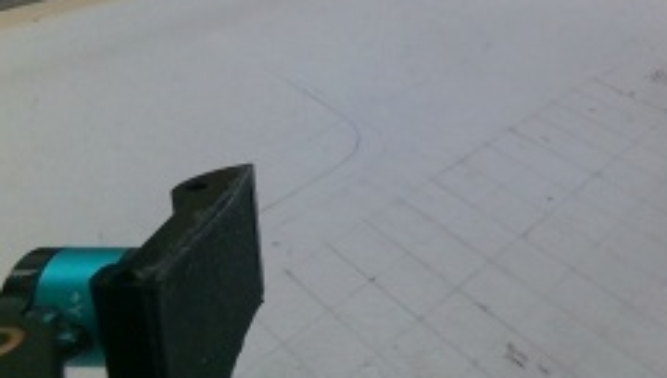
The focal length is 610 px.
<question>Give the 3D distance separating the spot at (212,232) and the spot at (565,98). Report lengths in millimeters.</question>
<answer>275 mm</answer>
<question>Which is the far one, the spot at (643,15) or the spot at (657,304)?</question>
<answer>the spot at (643,15)</answer>
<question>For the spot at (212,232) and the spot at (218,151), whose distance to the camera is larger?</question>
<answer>the spot at (218,151)</answer>
